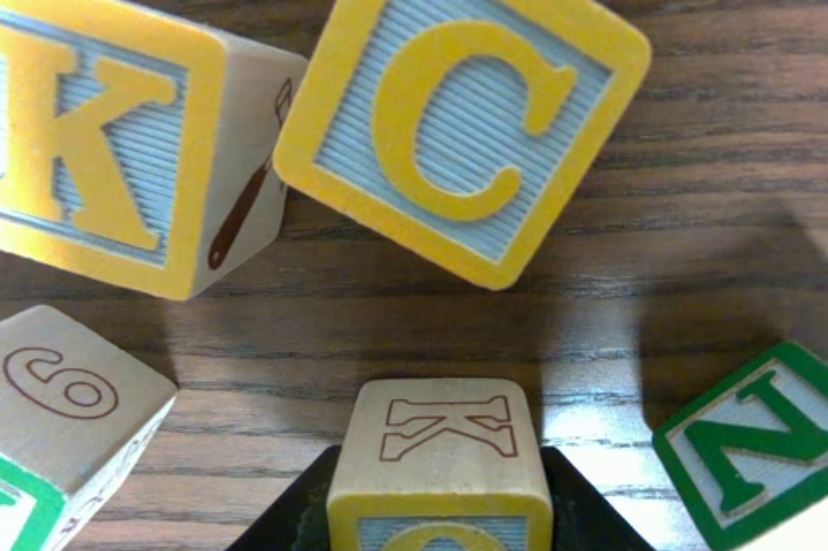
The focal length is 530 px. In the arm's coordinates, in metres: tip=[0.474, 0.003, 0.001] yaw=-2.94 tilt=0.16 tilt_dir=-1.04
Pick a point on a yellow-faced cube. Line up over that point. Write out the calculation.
Yellow-faced cube: at (439, 503)
Where the gripper would land: (429, 477)
Error right in the image ≈ 0.003 m
Error up in the image ≈ 0.014 m, ignoring height (the point only appears below the landing spot because of the viewpoint)
Image right, in the arm's axes = (cos(yaw), sin(yaw)) = (cos(-2.94), sin(-2.94)) = (-0.980, -0.200)
Image up, in the arm's axes = (-sin(yaw), cos(yaw)) = (0.200, -0.980)
Move = error right · image right + error up · image up = 0.003 · (-0.980, -0.200) + 0.014 · (0.200, -0.980) = (0.000, -0.014) m
New position = tip + move = (0.474, 0.003) + (0.000, -0.014) = (0.474, -0.011) m
Length of the move = √(0.000² + (-0.014)²) = 0.014 m
Already lined up (within 0.02 m)? 0.014 < 0.02, so yes
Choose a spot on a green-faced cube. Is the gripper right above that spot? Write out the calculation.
Green-faced cube: at (809, 477)
Where the gripper would land: (429, 477)
Error right in the image ≈ 0.051 m
Error up in the image ≈ 0.018 m
Image right, in the arm's axes = (cos(yaw), sin(yaw)) = (cos(-2.94), sin(-2.94)) = (-0.980, -0.200)
Image up, in the arm's axes = (-sin(yaw), cos(yaw)) = (0.200, -0.980)
Move = error right · image right + error up · image up = 0.051 · (-0.980, -0.200) + 0.018 · (0.200, -0.980) = (-0.046, -0.028) m
New position = tip + move = (0.474, 0.003) + (-0.046, -0.028) = (0.428, -0.025) m
Length of the move = √((-0.046)² + (-0.028)²) = 0.054 m
Lined up (within 0.02 m)? 0.054 ≥ 0.02, so no
